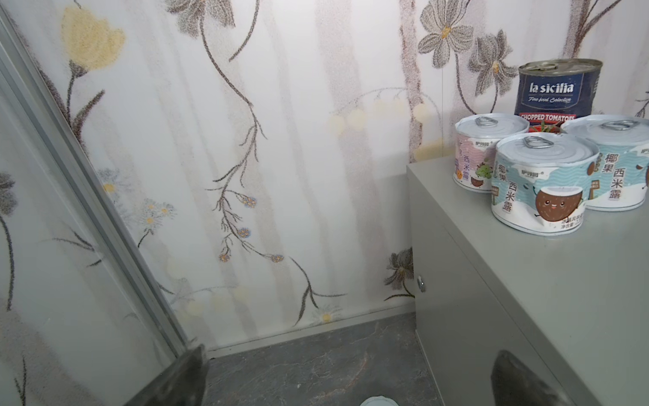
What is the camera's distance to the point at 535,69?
0.287 meters

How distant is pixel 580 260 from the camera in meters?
0.204

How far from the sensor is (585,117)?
0.268m

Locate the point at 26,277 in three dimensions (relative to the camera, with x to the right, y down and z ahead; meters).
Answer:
(-0.375, 0.087, 0.400)

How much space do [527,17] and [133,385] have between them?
0.888 m

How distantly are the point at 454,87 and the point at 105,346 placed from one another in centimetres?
70.2

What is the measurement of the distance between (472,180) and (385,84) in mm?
240

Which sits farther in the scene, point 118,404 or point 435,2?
point 118,404

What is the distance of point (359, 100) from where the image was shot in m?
0.480

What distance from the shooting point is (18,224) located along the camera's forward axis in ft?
1.311

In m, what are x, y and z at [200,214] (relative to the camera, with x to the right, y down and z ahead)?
(-0.221, 0.019, 0.542)

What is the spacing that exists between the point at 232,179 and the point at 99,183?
0.203 meters

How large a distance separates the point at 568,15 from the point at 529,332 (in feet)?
1.748

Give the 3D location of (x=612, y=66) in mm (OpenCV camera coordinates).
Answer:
(533, -236, 480)

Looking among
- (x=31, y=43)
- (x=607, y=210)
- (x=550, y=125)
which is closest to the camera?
(x=607, y=210)

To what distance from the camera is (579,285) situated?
0.187 metres

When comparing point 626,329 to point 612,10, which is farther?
point 612,10

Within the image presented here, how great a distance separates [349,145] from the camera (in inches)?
20.13

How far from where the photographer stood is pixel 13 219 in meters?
0.395

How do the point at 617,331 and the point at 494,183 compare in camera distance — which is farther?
the point at 494,183

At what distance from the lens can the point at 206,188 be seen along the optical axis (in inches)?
20.53

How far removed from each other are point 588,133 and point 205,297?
66.1 centimetres

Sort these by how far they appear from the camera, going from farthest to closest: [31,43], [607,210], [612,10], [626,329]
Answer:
[612,10] → [31,43] → [607,210] → [626,329]
